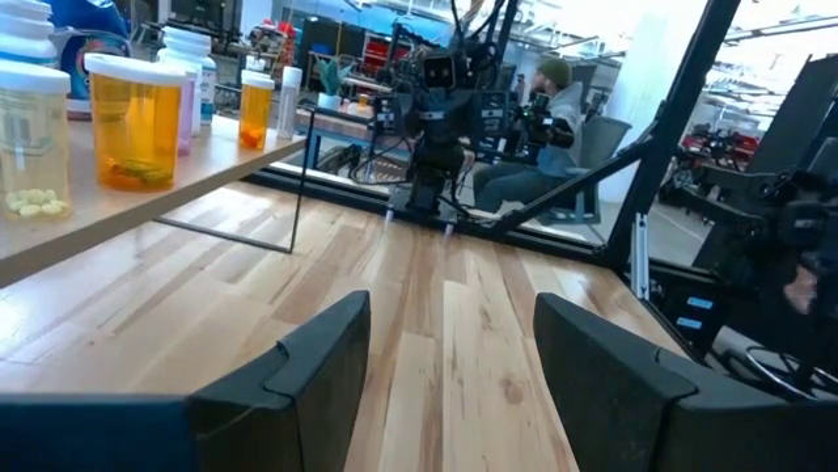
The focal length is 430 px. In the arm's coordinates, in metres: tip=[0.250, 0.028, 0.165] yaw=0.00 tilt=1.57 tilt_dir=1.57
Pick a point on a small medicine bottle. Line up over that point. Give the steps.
Small medicine bottle: pixel (33, 84)
Spot straight below the gripper: below the image
Error right in the image ≈ -0.172 m
Error up in the image ≈ 0.080 m
Image right, in the arm's axes = (cos(yaw), sin(yaw)) = (cos(0.00), sin(0.00)) = (1.000, 0.000)
Image up, in the arm's axes = (-sin(yaw), cos(yaw)) = (0.000, 1.000)
Move = error right × image right + error up × image up = -0.172 × (1.000, 0.000) + 0.080 × (0.000, 1.000) = (-0.172, 0.080) m
Target = tip + move = (0.250, 0.028) + (-0.172, 0.080) = (0.078, 0.108) m
Distance to move = √((-0.172)² + 0.080²) = 0.190 m
Lined up before the move (within 0.02 m)? 0.190 ≥ 0.02, so no
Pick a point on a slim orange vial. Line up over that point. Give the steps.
Slim orange vial: pixel (257, 84)
Spot straight below the gripper: below the image
Error right in the image ≈ -0.159 m
Error up in the image ≈ 0.285 m
Image right, in the arm's axes = (cos(yaw), sin(yaw)) = (cos(0.00), sin(0.00)) = (1.000, 0.000)
Image up, in the arm's axes = (-sin(yaw), cos(yaw)) = (0.000, 1.000)
Move = error right × image right + error up × image up = -0.159 × (1.000, 0.000) + 0.285 × (0.000, 1.000) = (-0.159, 0.285) m
Target = tip + move = (0.250, 0.028) + (-0.159, 0.285) = (0.091, 0.313) m
Distance to move = √((-0.159)² + 0.285²) = 0.326 m
Lined up before the move (within 0.02 m)? 0.326 ≥ 0.02, so no
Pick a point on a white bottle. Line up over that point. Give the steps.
White bottle: pixel (28, 28)
Spot straight below the gripper: below the image
Error right in the image ≈ -0.242 m
Error up in the image ≈ 0.162 m
Image right, in the arm's axes = (cos(yaw), sin(yaw)) = (cos(0.00), sin(0.00)) = (1.000, 0.000)
Image up, in the arm's axes = (-sin(yaw), cos(yaw)) = (0.000, 1.000)
Move = error right × image right + error up × image up = -0.242 × (1.000, 0.000) + 0.162 × (0.000, 1.000) = (-0.242, 0.162) m
Target = tip + move = (0.250, 0.028) + (-0.242, 0.162) = (0.008, 0.190) m
Distance to move = √((-0.242)² + 0.162²) = 0.291 m
Lined up before the move (within 0.02 m)? 0.291 ≥ 0.02, so no
